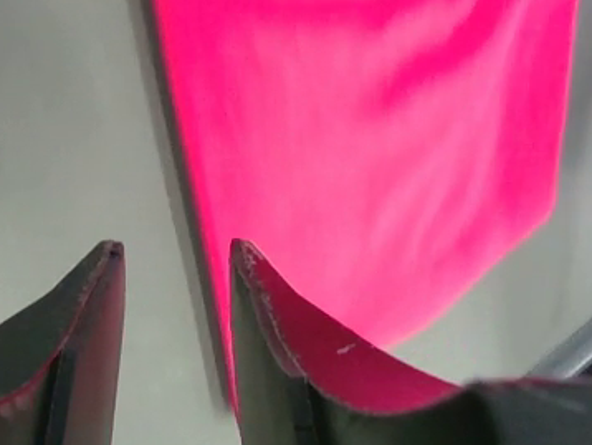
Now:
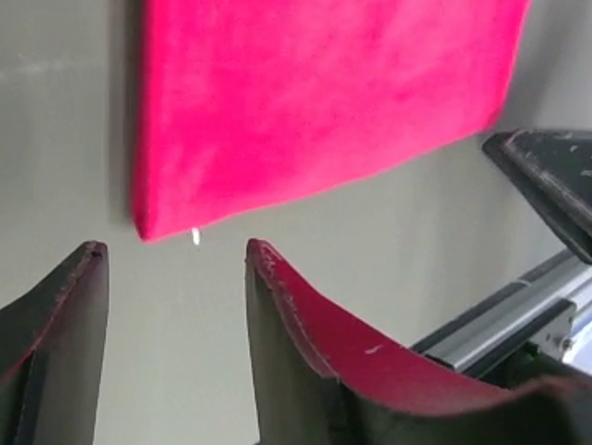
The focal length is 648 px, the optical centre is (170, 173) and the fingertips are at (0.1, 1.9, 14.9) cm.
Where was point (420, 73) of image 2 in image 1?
[454, 235]
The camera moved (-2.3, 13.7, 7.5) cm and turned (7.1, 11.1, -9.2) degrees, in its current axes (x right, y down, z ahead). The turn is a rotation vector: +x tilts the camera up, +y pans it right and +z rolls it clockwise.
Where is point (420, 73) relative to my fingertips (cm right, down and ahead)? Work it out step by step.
Match in image 1: (454, 235)
Lens distortion: small
Without the rotation = (454, 235) rotated by (-7.1, -11.1, 9.2) degrees = (300, 345)
Shift in y = 345 - 73 = 272 px
Pixels from centre = 345 - 173 = 172 px
Depth = (focal length * move down - pixels from centre * move ahead) / shift = (648 * 13.7 - 172 * 7.5) / 272 = (8877.6 - 1290) / 272 = 7587.6 / 272 = 27.9 cm
Right of the camera = (x - centre x) * depth / focal length = (420 - 170) * 27.9 / 648 = 10.8 cm
Down from the camera = (y - centre y) * depth / focal length = (73 - 173) * 27.9 / 648 = -4.3 cm
Offset = (right, down, depth) - fingertips = (10.8, -4.3, 27.9) - (0.1, 1.9, 14.9) = (10.7, -6.2, 13.0) cm
Between the fingers? no
